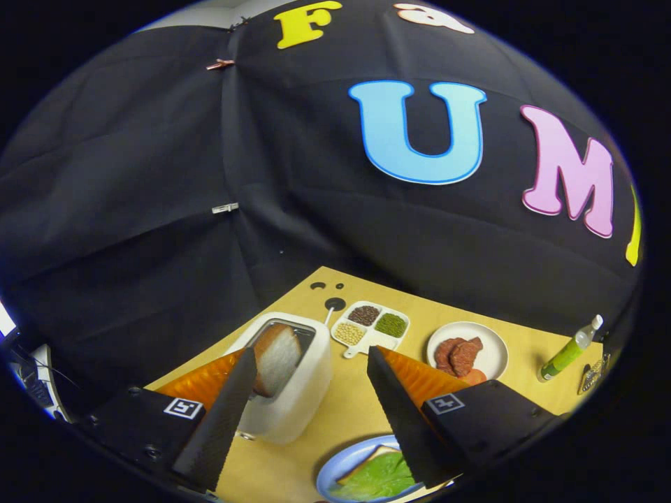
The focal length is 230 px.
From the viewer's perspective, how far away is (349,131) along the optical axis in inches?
21.24

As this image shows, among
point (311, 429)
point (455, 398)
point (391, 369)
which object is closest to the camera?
point (455, 398)

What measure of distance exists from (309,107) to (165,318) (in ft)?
2.968

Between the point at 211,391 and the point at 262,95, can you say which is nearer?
the point at 211,391

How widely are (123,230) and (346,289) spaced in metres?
0.690

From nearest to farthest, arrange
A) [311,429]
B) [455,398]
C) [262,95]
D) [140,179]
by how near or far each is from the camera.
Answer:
1. [455,398]
2. [311,429]
3. [140,179]
4. [262,95]

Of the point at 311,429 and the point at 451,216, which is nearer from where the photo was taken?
the point at 311,429

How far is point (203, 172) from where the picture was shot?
628mm

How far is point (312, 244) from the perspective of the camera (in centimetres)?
79.2

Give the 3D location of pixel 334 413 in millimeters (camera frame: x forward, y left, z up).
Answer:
(299, -7, -318)

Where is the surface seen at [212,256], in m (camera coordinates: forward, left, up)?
(0.731, 0.433, -0.015)

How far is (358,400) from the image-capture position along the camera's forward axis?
326 millimetres

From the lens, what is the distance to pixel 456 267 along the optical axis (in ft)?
1.829

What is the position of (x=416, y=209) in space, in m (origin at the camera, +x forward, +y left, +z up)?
(0.556, -0.210, 0.123)

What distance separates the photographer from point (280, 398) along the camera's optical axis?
191 mm

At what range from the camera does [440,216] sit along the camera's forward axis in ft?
1.730

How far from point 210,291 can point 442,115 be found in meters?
0.953

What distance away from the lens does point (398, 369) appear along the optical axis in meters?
0.110

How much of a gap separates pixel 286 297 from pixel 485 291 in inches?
22.34

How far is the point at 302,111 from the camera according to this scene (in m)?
0.568

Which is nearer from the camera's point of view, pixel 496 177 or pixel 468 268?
pixel 496 177

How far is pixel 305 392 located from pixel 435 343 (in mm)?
329

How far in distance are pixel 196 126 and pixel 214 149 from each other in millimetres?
126
